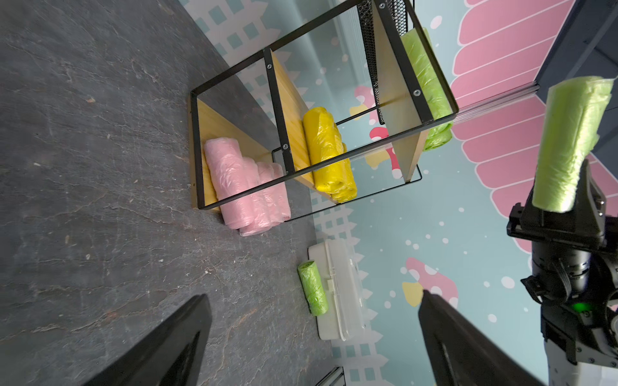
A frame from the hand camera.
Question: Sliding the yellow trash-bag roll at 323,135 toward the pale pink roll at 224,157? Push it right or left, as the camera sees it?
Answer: left

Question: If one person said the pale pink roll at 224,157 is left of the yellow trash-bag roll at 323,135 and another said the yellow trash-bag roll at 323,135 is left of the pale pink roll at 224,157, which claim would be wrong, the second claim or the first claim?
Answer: the second claim

